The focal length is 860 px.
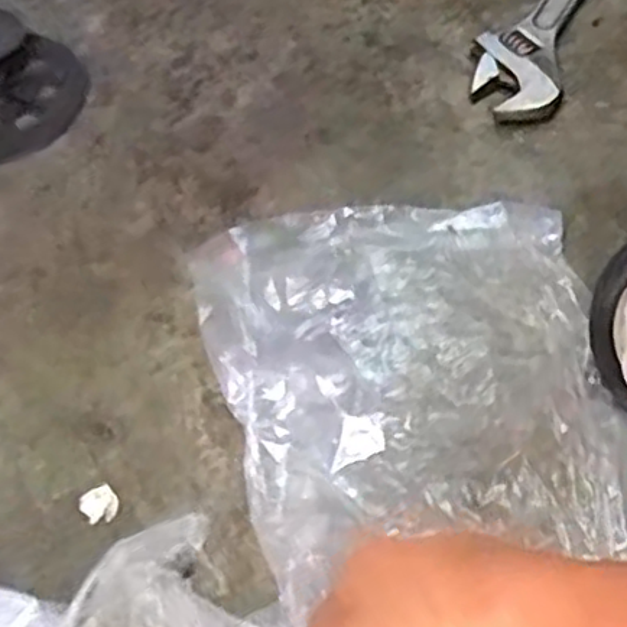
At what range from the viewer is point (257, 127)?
580 mm

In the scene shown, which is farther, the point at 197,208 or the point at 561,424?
the point at 197,208

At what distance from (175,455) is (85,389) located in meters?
0.064

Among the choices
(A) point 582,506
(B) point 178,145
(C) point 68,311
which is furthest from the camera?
(B) point 178,145

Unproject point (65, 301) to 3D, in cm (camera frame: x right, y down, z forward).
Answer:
(-13.7, -0.9, 52.4)

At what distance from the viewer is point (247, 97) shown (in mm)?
598

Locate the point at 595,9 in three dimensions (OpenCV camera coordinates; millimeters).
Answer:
(215, -233, 621)

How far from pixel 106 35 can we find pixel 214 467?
0.337m

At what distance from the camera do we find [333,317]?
1.570 ft

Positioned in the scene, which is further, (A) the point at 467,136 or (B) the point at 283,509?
(A) the point at 467,136

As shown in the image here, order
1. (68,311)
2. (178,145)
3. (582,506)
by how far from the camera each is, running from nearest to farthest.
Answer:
(582,506) < (68,311) < (178,145)

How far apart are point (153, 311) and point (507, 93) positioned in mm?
276

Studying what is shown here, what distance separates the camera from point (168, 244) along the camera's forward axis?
53.8cm

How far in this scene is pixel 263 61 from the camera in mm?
613

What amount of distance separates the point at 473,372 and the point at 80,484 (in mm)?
208

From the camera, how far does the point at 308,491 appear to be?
1.435 feet

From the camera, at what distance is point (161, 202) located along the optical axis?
553 mm

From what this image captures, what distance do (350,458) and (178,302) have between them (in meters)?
0.140

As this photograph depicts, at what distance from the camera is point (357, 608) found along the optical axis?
0.242m

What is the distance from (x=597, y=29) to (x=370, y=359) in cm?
32.8

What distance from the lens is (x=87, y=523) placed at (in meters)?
0.456

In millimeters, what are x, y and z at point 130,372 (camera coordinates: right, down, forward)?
(-96, 30, 496)

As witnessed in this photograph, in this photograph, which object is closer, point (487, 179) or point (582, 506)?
point (582, 506)
